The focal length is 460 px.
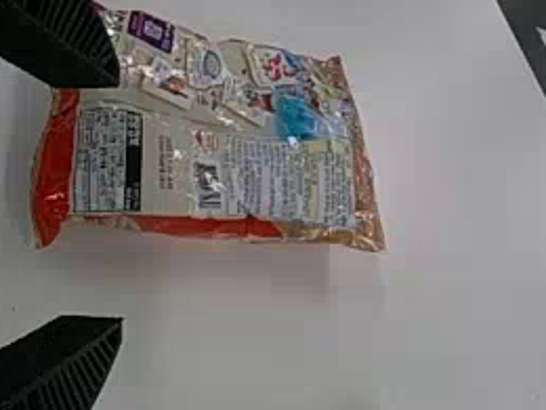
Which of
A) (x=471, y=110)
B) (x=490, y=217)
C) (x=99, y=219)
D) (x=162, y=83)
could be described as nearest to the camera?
(x=99, y=219)

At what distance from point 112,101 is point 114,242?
8.1 cm

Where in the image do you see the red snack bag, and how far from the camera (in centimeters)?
[221, 160], 27.5 centimeters

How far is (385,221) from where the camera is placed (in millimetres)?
361

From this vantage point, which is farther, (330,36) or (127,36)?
(330,36)

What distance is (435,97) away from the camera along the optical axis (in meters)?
0.470

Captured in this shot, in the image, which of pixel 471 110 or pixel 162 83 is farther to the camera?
pixel 471 110

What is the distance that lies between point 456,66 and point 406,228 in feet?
0.835

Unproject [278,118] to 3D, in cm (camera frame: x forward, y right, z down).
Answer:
(30.3, 0.4, -5.7)

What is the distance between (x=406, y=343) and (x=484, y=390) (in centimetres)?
6.9

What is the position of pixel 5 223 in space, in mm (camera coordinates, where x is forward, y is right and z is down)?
(251, -145, 10)

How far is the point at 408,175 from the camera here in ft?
1.302

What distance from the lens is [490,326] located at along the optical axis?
0.354m

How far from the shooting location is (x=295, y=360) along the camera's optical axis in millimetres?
280

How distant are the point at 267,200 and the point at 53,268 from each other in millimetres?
124

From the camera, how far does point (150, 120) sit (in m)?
0.264

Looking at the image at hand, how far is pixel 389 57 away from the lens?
46.9 cm

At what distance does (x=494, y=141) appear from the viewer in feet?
1.556
